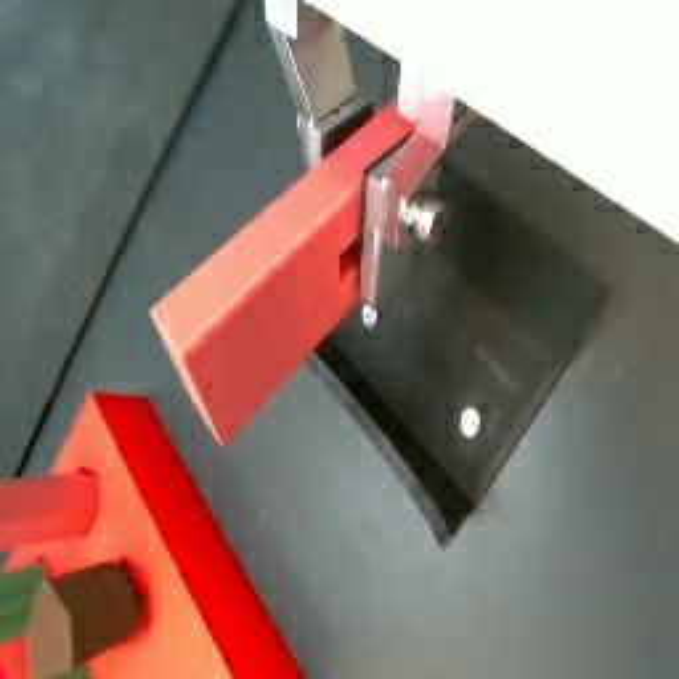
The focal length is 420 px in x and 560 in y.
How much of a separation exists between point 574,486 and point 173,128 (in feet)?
1.173

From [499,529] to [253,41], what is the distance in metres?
0.325

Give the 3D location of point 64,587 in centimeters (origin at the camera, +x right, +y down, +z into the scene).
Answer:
(-14.9, 10.3, 23.0)

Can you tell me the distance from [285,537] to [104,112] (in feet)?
0.970

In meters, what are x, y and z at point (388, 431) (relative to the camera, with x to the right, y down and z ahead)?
(0.028, 0.033, 0.206)

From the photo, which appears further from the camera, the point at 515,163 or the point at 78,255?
the point at 78,255

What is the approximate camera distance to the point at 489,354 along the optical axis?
0.744 ft

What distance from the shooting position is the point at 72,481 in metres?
0.281

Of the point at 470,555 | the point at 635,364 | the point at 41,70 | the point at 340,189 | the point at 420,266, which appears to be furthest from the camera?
the point at 41,70

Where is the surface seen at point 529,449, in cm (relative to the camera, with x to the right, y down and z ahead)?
(10.5, 4.3, 22.0)

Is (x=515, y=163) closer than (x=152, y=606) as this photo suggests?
Yes

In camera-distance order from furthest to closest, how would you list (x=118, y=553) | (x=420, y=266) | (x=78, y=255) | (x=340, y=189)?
(x=78, y=255) → (x=118, y=553) → (x=420, y=266) → (x=340, y=189)

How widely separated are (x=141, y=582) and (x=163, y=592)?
20 mm

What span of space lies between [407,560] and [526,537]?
6.6 cm

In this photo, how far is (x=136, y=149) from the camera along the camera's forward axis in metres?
0.356

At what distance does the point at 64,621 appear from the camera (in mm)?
219

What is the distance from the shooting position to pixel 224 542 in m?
0.297

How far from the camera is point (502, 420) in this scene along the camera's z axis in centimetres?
22.0

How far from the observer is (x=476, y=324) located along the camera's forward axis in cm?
23.2

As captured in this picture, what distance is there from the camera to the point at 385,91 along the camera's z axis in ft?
0.918

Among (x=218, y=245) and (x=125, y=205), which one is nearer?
(x=218, y=245)

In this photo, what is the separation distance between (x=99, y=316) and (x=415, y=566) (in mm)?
328

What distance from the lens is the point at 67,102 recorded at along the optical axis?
335mm
